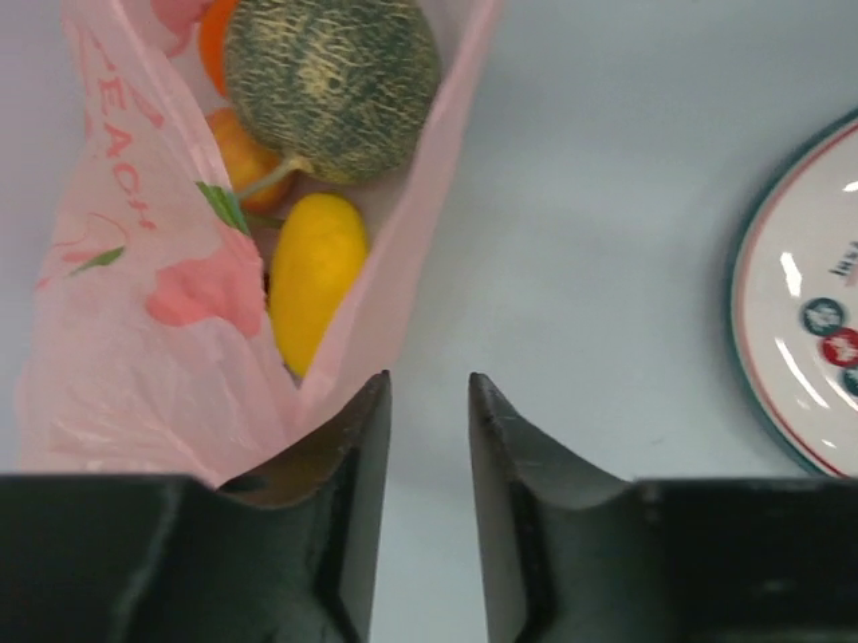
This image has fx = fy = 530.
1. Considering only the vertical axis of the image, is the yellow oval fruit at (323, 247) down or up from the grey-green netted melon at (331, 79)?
down
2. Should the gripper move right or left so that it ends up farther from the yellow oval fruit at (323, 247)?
right
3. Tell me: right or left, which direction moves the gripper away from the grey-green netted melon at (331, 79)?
right
